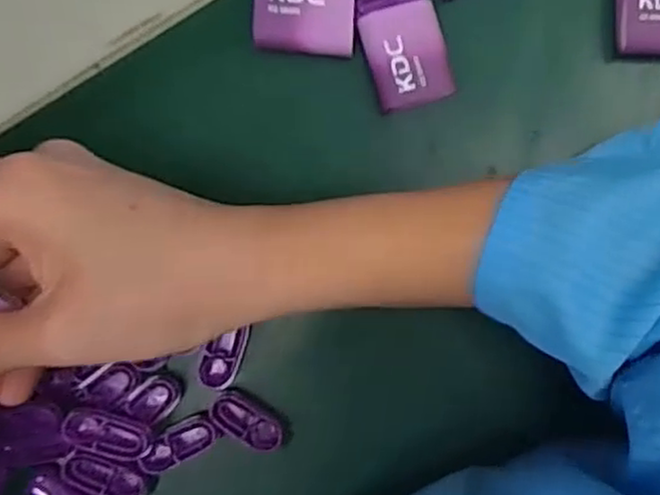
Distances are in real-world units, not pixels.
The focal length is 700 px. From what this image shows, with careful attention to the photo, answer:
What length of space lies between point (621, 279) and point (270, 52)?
0.574ft

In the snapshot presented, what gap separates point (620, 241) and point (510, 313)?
0.048 meters

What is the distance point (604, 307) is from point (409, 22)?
0.501 ft

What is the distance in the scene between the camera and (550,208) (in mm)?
247

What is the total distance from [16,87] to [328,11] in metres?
0.130

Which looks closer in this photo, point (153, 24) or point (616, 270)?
point (616, 270)

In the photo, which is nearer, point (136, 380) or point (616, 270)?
point (616, 270)

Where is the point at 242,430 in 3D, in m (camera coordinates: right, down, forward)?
(-0.035, 0.080, 0.320)

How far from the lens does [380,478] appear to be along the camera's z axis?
0.320 m

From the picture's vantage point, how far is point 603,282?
0.234 metres

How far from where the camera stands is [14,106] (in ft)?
1.047

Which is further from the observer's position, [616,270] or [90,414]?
[90,414]

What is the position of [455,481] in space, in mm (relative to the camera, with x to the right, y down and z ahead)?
(53, 98, 287)

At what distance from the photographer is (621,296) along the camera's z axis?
0.231 meters

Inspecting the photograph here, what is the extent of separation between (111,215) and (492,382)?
0.571 feet

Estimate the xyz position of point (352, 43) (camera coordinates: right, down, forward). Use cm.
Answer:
(1.2, -9.0, 31.4)

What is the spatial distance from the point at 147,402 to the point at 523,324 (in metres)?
0.166

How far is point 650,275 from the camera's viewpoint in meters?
0.229

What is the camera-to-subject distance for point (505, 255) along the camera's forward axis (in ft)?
0.795

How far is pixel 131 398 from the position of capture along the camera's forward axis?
0.320 m

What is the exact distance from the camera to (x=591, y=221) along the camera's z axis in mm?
244
